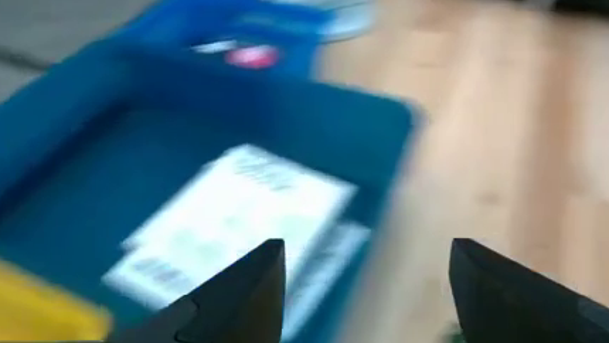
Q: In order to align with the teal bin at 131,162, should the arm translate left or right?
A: left
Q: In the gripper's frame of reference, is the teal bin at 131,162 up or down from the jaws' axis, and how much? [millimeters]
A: 48 millimeters down
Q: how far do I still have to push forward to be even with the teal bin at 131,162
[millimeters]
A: around 227 millimeters
